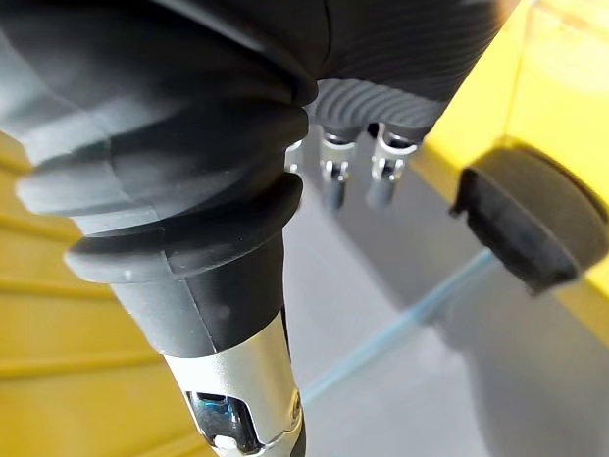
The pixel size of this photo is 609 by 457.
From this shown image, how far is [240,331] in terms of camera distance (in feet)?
0.26

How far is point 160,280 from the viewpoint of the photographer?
0.212 feet

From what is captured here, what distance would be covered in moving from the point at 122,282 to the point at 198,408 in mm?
53

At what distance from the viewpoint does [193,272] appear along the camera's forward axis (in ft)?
0.20

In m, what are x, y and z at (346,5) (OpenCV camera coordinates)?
(0.009, -0.046, 0.062)

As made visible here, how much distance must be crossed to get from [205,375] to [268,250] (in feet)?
0.14

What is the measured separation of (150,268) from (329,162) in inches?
5.29

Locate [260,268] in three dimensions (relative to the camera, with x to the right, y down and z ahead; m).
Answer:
(-0.011, 0.010, 0.074)

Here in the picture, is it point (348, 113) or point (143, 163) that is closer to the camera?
point (143, 163)

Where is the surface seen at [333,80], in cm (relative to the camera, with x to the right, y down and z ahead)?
(0.8, -4.2, 8.6)

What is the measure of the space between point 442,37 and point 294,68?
0.04m

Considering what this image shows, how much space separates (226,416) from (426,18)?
0.395 ft

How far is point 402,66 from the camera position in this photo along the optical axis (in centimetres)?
8.2

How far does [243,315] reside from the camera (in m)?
0.08

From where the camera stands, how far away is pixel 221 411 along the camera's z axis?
3.56 inches

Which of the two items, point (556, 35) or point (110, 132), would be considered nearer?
point (110, 132)

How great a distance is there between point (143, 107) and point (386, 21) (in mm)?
55

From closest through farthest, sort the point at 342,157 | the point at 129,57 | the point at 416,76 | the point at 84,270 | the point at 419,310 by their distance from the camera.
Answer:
the point at 129,57, the point at 84,270, the point at 416,76, the point at 342,157, the point at 419,310

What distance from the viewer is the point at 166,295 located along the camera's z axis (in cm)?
6.9

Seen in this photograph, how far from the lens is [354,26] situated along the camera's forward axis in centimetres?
6.7

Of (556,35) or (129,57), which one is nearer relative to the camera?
(129,57)

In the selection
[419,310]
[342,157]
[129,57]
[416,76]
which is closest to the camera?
[129,57]

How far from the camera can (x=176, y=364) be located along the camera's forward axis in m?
0.08
